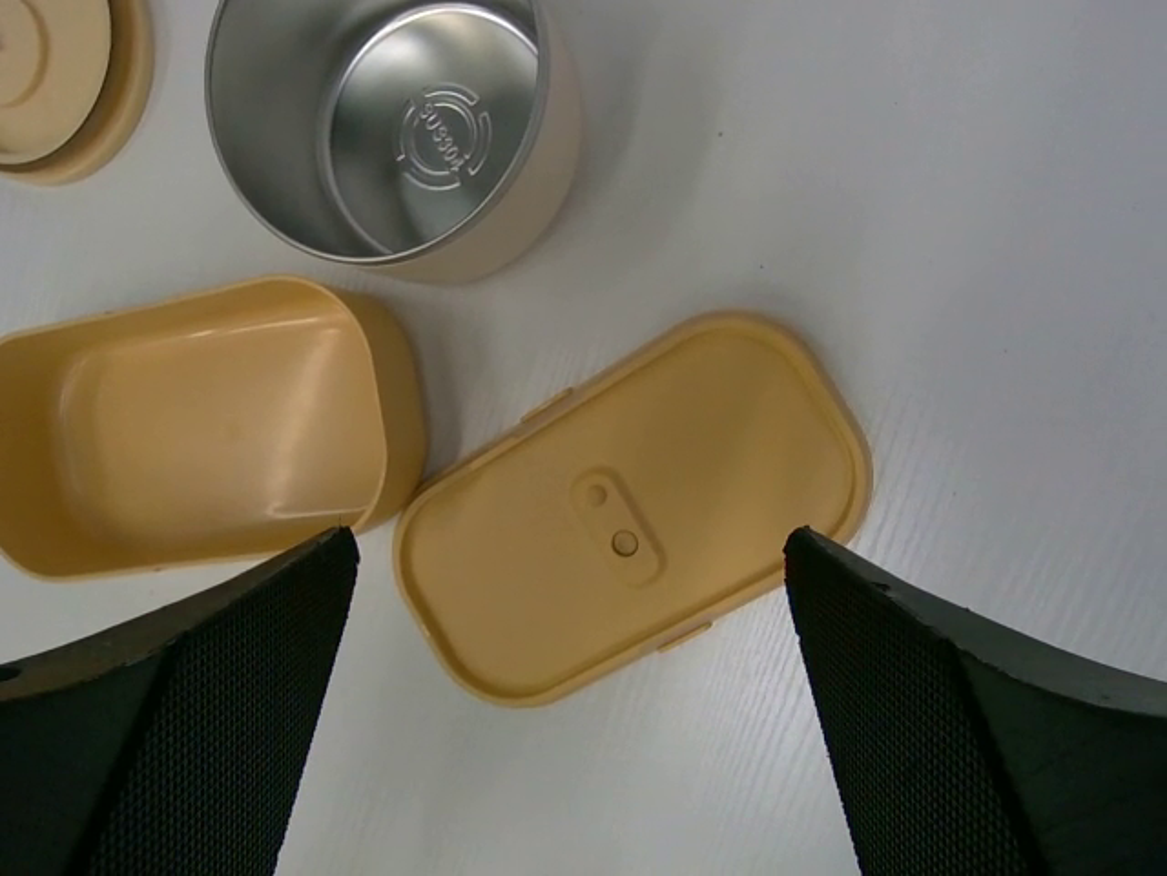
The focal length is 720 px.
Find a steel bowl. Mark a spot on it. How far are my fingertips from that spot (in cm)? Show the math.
Where the fingertips would meet: pixel (565, 541), depth: about 14.9 cm
Steel bowl: pixel (394, 135), depth: about 27.7 cm
Forward = object depth - fingertip depth = 27.7 - 14.9 = 12.8 cm
Right of the fingertips: about -7.0 cm
Down from the fingertips: about -14.0 cm
Distance = sqrt(forward^2 + right^2 + down^2) = sqrt(12.8^2 + (-7.0)^2 + (-14.0)^2) = 20.2 cm
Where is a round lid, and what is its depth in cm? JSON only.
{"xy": [55, 41], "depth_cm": 30.2}
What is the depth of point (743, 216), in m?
0.258
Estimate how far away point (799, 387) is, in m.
0.251
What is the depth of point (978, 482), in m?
0.248
